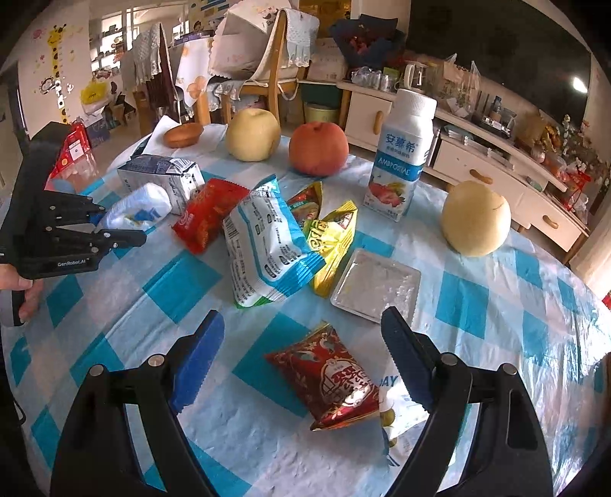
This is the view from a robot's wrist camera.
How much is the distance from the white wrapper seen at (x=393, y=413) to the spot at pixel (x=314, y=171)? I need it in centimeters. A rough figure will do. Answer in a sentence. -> A string stretched from the white wrapper seen at (x=393, y=413) to the spot at pixel (x=314, y=171) would measure 26 cm.
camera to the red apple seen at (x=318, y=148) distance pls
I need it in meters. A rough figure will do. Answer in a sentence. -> Seen from the camera, the red apple seen at (x=318, y=148) lies at a depth of 0.26 m.
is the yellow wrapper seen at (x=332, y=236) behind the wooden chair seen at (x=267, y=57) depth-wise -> No.
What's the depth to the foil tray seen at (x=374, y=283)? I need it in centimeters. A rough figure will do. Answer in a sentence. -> From the viewpoint of this photo, the foil tray seen at (x=374, y=283) is 17 cm away.
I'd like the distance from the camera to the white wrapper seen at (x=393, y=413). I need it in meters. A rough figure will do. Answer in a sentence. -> The white wrapper seen at (x=393, y=413) sits 0.09 m from the camera.
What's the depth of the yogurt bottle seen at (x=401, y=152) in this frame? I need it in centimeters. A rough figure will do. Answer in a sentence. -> The yogurt bottle seen at (x=401, y=152) has a depth from the camera of 19 cm.
